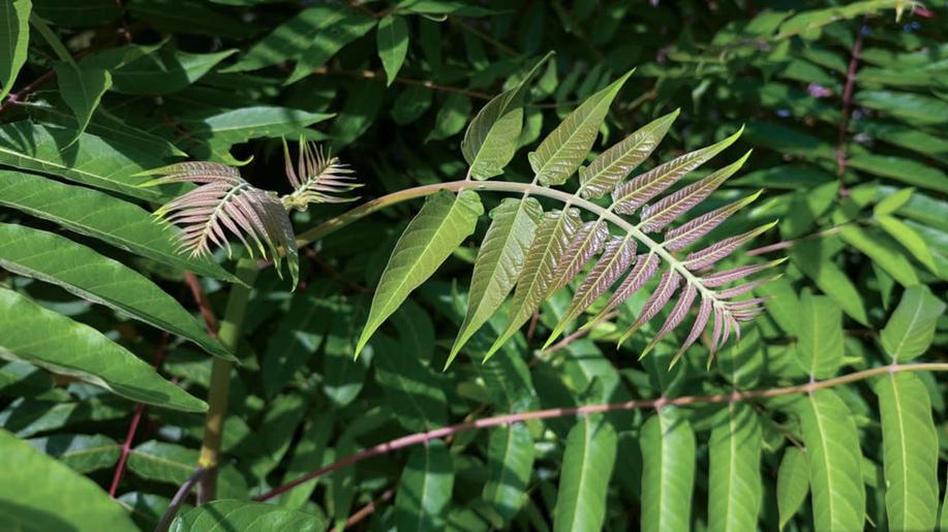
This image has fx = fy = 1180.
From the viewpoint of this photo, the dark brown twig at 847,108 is 85.4 cm away.
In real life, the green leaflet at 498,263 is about 8.0 cm long.
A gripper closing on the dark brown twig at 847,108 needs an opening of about 0.6 cm.
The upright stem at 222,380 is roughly 0.9 cm across.
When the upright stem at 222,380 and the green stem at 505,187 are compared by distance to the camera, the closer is the green stem.
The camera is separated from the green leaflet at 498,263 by 50.0 cm.
